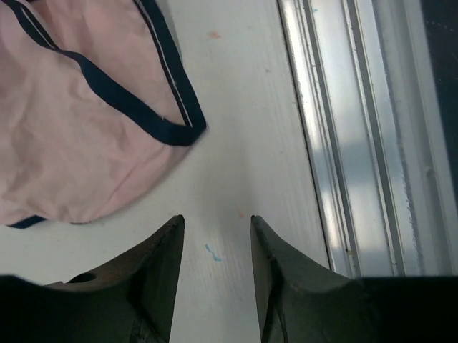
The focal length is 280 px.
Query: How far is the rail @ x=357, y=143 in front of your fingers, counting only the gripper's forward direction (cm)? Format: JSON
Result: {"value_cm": 6.2}
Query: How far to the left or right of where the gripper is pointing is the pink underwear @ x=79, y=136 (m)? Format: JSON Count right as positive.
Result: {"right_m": -0.110}
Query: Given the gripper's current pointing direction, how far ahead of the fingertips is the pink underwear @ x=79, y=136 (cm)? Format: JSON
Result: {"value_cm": 8.3}
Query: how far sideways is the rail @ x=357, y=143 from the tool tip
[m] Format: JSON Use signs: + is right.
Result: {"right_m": 0.094}
